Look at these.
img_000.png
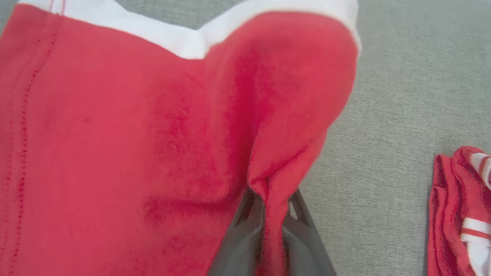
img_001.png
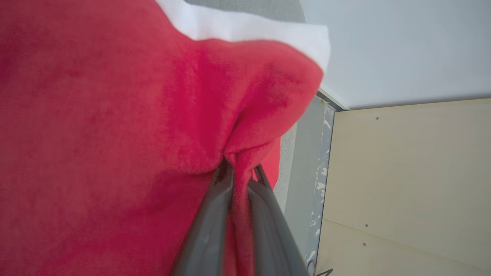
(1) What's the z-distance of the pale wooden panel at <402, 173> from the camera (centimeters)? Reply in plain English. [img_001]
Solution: The pale wooden panel at <402, 173> sits about 64.8 centimetres away.
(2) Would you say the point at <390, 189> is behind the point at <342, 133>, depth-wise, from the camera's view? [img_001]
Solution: nope
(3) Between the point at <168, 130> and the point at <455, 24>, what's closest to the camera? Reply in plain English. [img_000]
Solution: Should be the point at <168, 130>.
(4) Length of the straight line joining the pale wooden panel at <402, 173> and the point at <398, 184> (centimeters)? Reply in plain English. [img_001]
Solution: 4.3 centimetres or so.
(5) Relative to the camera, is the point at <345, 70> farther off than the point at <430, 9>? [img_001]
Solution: yep
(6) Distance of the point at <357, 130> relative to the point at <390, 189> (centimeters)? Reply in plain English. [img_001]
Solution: About 30.0 centimetres, straight-line.
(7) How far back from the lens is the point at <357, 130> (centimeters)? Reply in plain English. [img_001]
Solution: The point at <357, 130> sits about 85.4 centimetres away.
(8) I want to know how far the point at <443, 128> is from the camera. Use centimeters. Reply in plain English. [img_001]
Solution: Close to 59.5 centimetres.
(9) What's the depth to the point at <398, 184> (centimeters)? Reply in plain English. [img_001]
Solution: Around 65.3 centimetres.
